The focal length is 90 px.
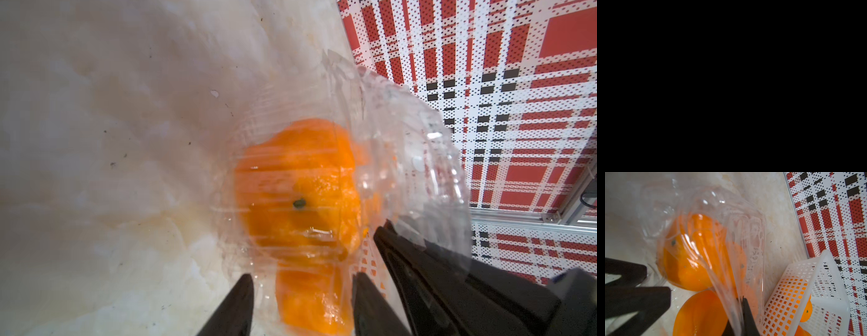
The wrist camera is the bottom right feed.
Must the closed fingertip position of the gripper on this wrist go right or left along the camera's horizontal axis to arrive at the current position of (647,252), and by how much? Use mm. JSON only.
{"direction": "left", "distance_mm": 145}

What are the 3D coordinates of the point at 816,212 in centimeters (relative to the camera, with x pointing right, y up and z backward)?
(30.0, 14.3, -34.6)

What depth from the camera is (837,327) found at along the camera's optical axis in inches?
11.01

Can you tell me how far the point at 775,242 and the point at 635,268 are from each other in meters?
0.306

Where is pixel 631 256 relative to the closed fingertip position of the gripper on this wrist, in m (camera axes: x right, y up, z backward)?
(-0.161, 0.045, -0.045)

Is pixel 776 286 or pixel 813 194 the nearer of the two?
pixel 776 286

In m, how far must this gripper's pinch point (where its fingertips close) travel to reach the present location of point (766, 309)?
0.191

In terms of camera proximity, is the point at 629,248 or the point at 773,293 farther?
the point at 773,293

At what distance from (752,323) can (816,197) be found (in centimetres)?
44.5

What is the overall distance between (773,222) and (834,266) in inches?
7.89

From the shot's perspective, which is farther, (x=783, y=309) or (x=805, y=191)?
(x=805, y=191)

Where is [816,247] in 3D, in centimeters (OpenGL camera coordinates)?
(34.6, 2.0, -39.7)

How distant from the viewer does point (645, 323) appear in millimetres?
56

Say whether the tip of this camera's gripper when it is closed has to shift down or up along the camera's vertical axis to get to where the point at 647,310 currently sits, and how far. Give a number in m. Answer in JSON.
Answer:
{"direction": "up", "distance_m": 0.019}

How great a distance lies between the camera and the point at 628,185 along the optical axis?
14.1cm

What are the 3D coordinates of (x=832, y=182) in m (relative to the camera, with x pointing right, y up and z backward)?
(0.296, 0.202, -0.281)

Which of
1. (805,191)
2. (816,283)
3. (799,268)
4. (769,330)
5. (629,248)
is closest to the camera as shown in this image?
(629,248)

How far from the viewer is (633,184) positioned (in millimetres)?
144

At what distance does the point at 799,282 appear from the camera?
0.223 m

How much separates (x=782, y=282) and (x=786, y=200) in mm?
269

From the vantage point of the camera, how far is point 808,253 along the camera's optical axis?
0.427 metres

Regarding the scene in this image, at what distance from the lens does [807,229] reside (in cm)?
39.0

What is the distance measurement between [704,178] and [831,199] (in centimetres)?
39.4

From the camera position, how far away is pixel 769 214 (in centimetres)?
28.5

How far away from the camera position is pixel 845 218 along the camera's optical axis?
0.968 feet

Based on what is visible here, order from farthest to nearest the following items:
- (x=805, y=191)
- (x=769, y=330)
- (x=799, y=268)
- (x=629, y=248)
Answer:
1. (x=805, y=191)
2. (x=799, y=268)
3. (x=769, y=330)
4. (x=629, y=248)

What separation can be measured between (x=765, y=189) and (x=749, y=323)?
32.5 centimetres
